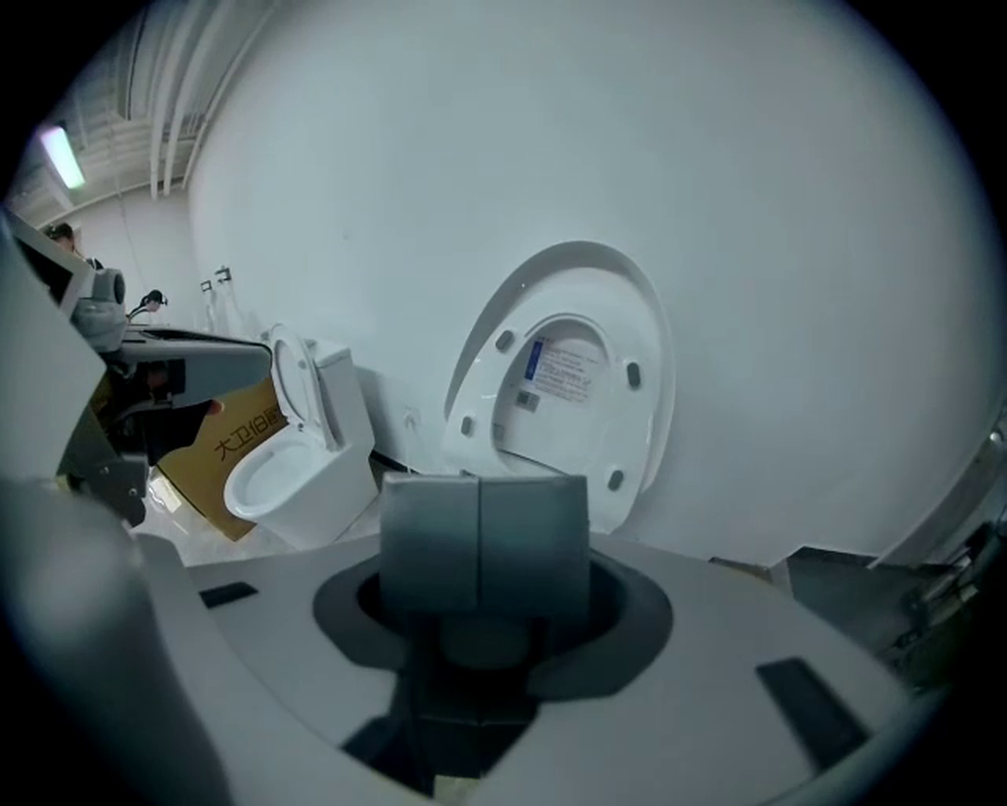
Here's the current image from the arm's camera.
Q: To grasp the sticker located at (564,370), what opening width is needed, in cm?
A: 12 cm
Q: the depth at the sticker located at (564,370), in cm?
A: 44 cm
